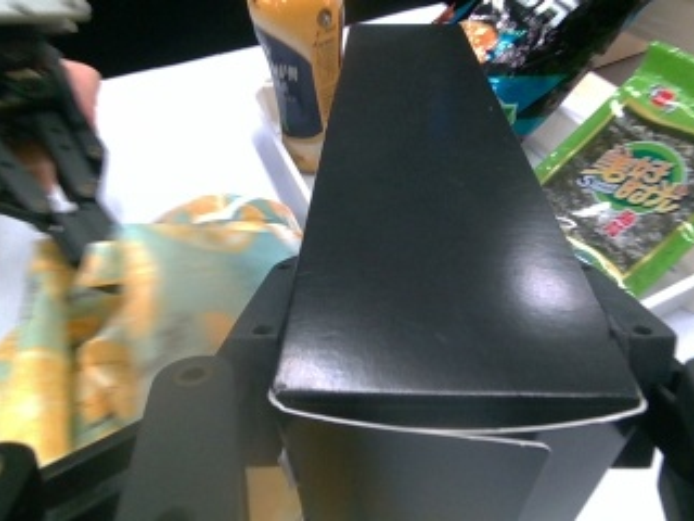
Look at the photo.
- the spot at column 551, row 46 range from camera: 29 cm.
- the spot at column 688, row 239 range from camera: 24 cm.
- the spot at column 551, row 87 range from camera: 30 cm.
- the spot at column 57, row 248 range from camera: 25 cm.
